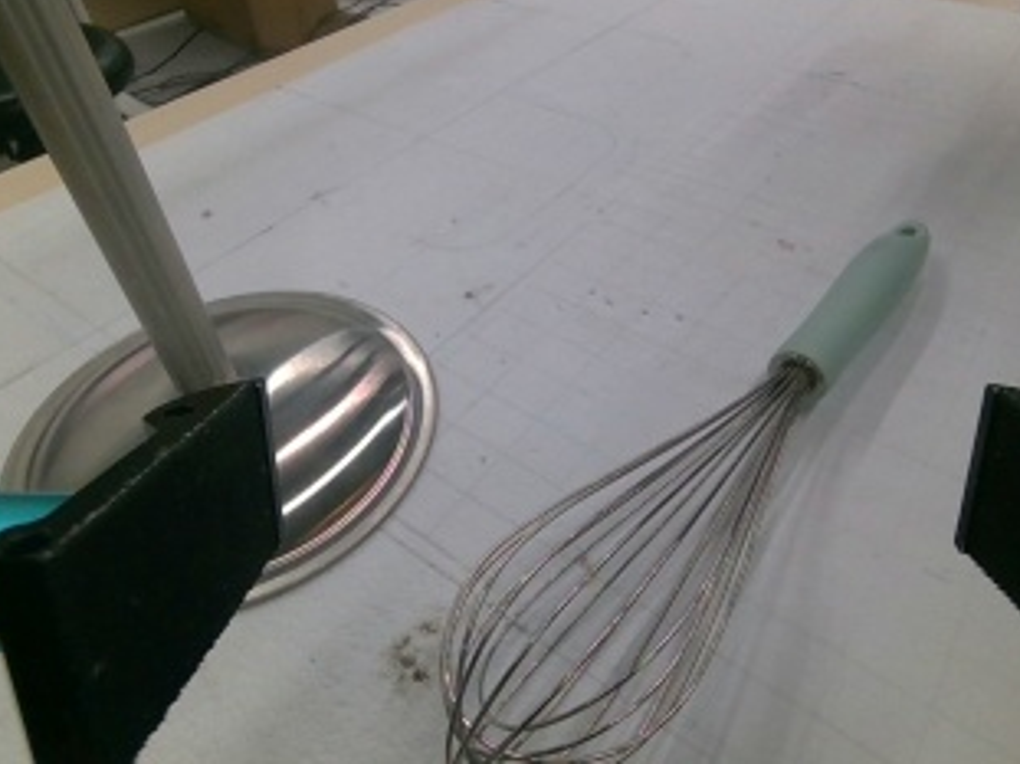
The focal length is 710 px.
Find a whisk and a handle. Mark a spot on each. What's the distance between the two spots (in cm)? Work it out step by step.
Whisk: pixel (585, 627), depth ≈ 20.1 cm
Handle: pixel (877, 277), depth ≈ 27.5 cm
Gap in the image plane ≈ 16.0 cm
Depth gap = 27.5 − 20.1 = 7.4 cm
Distance = √(gap in the image plane² + depth gap²) = √(16.0² + 7.4²) = 17.6 cm
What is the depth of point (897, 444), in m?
0.245
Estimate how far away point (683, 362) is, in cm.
27.5
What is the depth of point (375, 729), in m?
0.183
